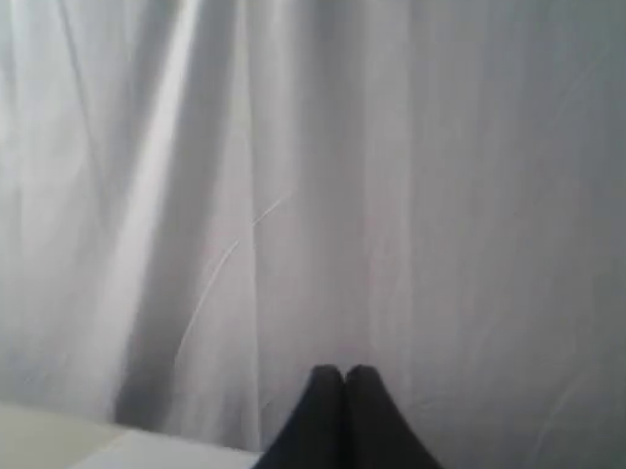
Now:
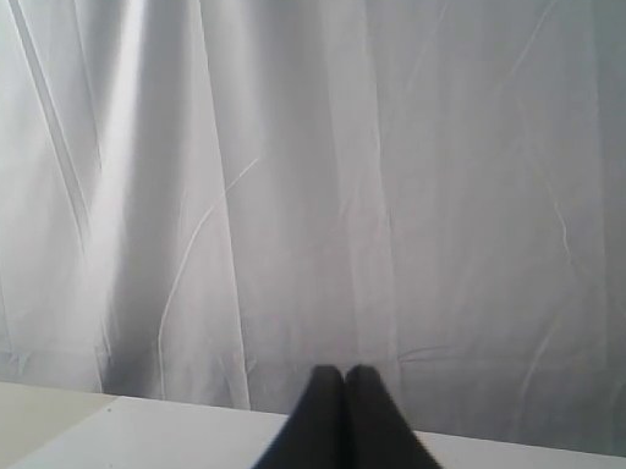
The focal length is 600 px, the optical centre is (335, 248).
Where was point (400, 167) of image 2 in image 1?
[426, 218]
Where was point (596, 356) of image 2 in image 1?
[612, 421]
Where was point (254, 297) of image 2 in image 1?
[273, 333]
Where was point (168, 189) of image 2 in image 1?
[196, 221]
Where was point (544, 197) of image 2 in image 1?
[569, 258]
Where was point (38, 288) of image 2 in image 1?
[62, 307]
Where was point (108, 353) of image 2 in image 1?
[124, 376]
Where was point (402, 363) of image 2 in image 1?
[416, 411]
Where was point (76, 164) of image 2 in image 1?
[109, 189]
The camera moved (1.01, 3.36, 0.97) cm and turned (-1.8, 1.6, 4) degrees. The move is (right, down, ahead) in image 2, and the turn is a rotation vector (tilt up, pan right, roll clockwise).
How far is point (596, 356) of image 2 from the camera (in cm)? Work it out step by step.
Match in image 1: (612, 421)
Lens distortion: small
Corrected for the turn = (612, 421) rotated by (1.8, -1.6, -4) degrees = (600, 380)
Disparity in y = 380 − 356 = 24 px
Pixels from centre = 380 − 248 = 132 px
Depth = (focal length × move down − pixels from centre × move ahead) ÷ disparity = (600 × 3.36 − 132 × 0.97) ÷ 24 = (2016 − 128.04) ÷ 24 = 1887.96 ÷ 24 = 78.7 cm
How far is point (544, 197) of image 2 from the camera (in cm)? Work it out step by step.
Match in image 1: (569, 258)
Lens distortion: small
Corrected for the turn = (569, 258) rotated by (1.8, -1.6, -4) degrees = (549, 224)
Disparity in y = 224 − 197 = 27 px
Pixels from centre = 224 − 248 = -24 px
Depth = (focal length × move down − pixels from centre × move ahead) ÷ disparity = (600 × 3.36 − (-24) × 0.97) ÷ 27 = (2016 − (-23.28)) ÷ 27 = 2039.28 ÷ 27 = 75.5 cm
